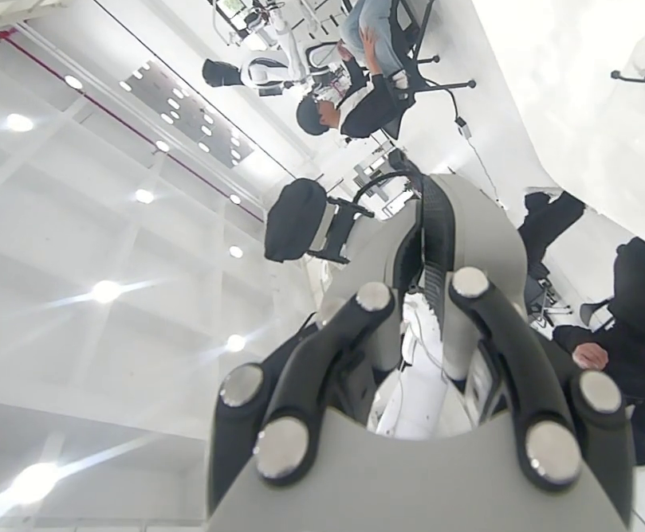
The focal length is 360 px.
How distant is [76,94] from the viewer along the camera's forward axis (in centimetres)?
563.6

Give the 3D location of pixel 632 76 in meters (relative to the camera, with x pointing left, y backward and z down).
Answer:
(-0.232, -0.198, -0.141)

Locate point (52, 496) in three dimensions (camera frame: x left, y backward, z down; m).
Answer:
(1.977, -3.868, 1.712)

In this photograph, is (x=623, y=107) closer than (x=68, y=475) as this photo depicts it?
Yes

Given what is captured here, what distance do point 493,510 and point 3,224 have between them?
4969mm

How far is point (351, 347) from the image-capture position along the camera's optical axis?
0.080 meters

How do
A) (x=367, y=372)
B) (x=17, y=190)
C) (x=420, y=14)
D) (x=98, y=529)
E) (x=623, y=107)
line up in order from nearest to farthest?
(x=367, y=372) < (x=623, y=107) < (x=420, y=14) < (x=98, y=529) < (x=17, y=190)

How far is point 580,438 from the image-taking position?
0.060 metres

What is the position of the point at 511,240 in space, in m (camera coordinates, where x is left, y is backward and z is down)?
(-0.053, -0.092, -0.007)

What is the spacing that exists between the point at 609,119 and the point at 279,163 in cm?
588.2

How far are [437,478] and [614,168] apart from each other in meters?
0.404

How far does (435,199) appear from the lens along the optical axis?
0.347 ft

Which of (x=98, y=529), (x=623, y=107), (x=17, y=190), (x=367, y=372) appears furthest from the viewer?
(x=17, y=190)

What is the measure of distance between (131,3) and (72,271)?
3.566 meters

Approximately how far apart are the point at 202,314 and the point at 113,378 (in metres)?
0.900

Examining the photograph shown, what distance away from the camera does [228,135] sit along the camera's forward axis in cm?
577.6

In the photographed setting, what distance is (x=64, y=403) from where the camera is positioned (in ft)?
12.722

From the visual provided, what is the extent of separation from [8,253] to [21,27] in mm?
3268

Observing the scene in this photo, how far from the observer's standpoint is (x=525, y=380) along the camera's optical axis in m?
0.064

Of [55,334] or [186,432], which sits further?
[186,432]

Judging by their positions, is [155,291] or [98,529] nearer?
[98,529]

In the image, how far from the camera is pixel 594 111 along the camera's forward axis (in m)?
0.270

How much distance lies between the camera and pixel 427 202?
0.109 m
